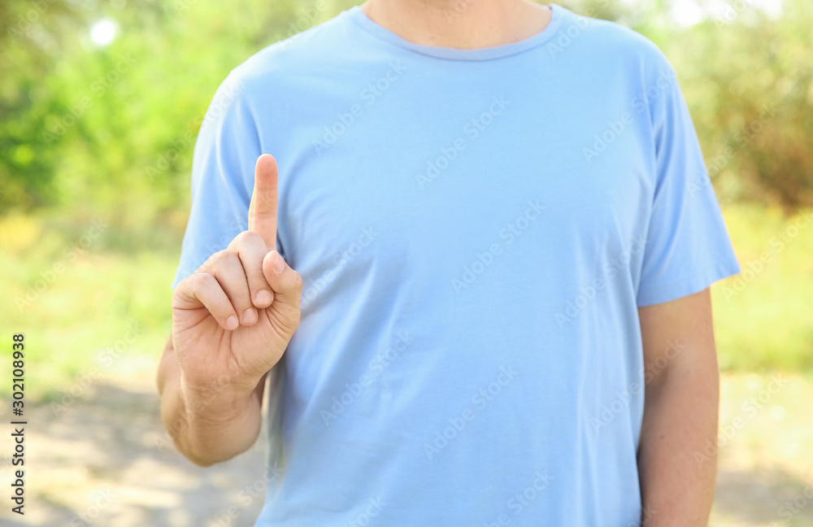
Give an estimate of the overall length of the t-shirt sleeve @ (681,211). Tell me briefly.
About 21.0 centimeters, I think.
